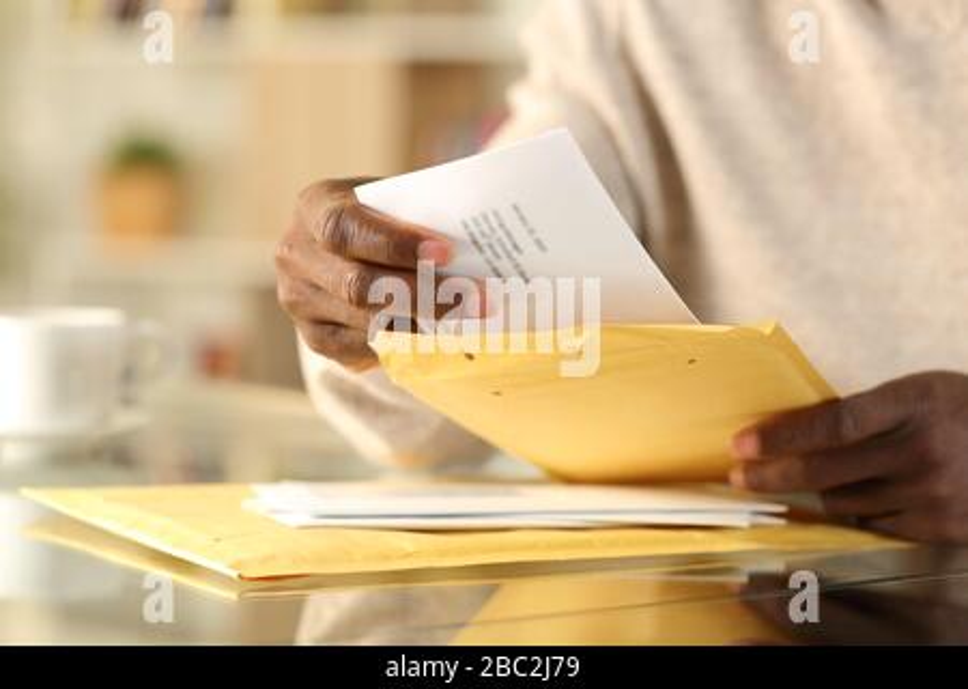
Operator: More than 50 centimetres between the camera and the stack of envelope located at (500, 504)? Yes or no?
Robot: yes
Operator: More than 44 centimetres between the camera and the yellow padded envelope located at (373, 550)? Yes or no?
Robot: yes
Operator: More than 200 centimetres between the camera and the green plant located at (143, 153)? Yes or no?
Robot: yes
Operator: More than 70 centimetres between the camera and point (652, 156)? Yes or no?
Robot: yes
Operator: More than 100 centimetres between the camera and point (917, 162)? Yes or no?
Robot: yes
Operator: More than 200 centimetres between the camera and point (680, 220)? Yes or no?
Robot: no
